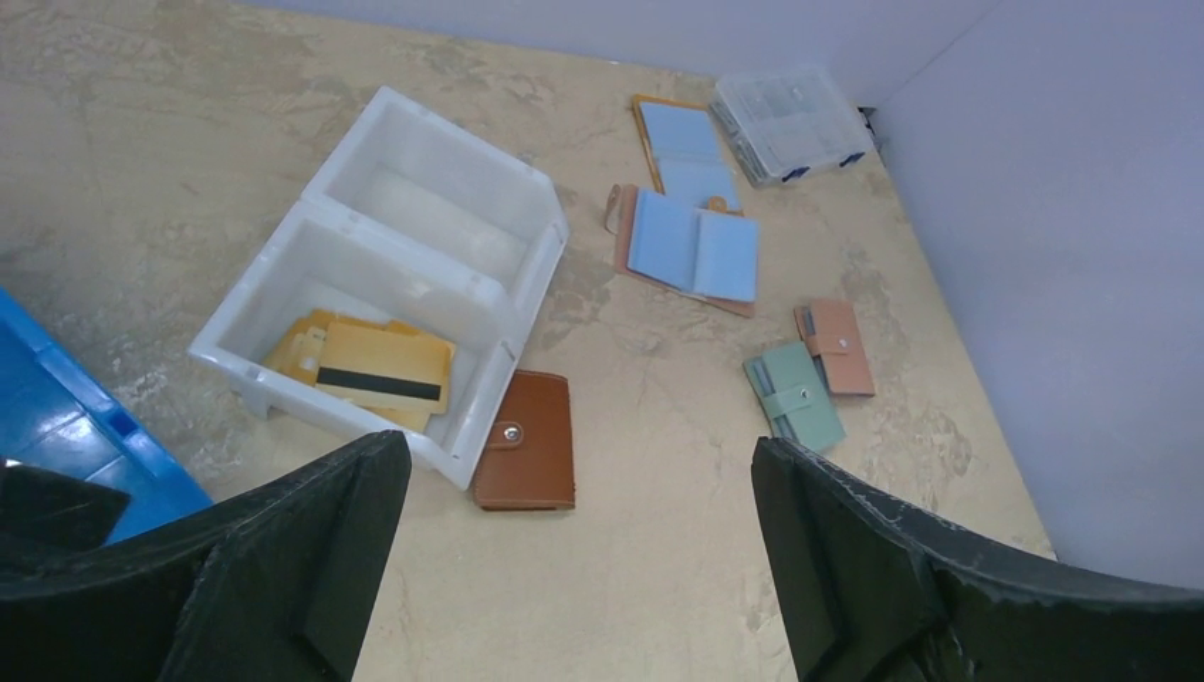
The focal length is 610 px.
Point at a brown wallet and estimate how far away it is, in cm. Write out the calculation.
Position in the image: (526, 458)
Edges: (522, 371), (522, 510)
Apparent size = 510 - 371 = 139 px
Physical size ~ 10.6 cm
Depth = focal length * physical size / apparent size = 610 * 10.6 / 139 = 46.5 cm
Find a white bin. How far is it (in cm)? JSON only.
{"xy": [426, 213], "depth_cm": 51.9}
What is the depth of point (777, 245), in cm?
70.0
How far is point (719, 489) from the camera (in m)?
0.545
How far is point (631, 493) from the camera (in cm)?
50.7
